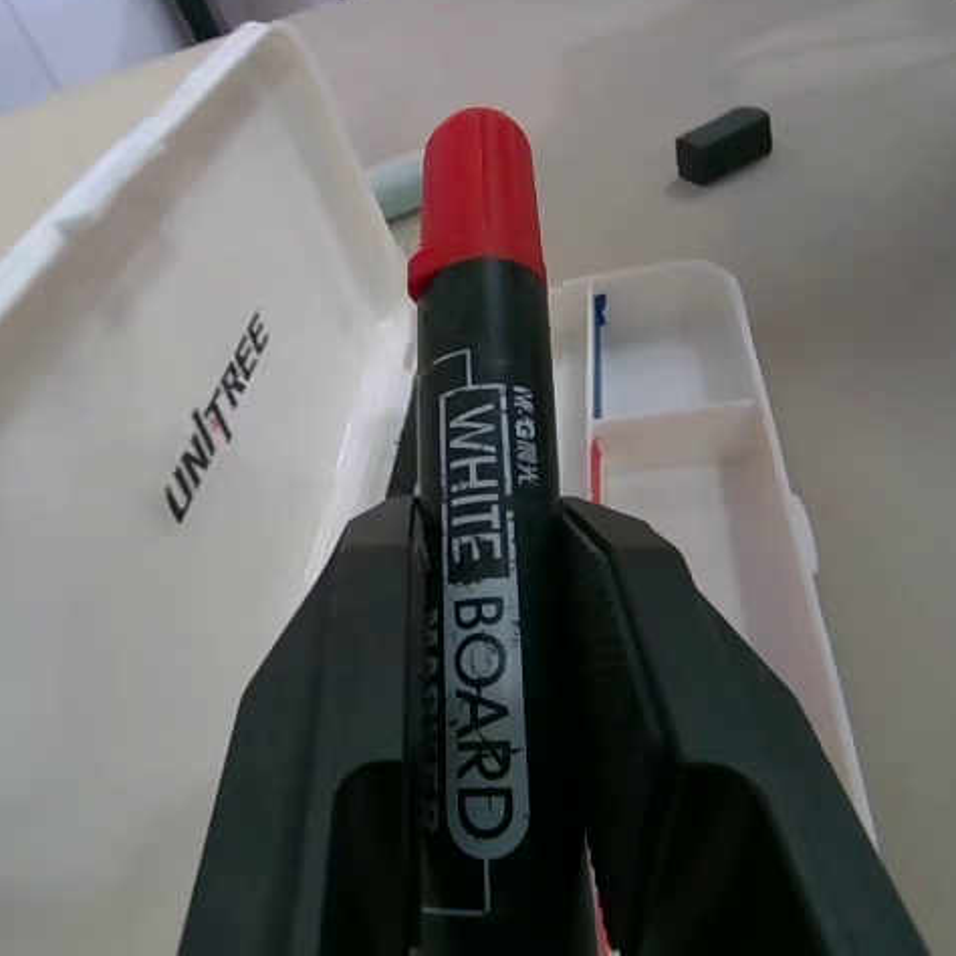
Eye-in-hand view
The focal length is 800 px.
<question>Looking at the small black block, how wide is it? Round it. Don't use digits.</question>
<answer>two centimetres</answer>
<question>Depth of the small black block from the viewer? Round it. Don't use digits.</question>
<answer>twenty-seven centimetres</answer>
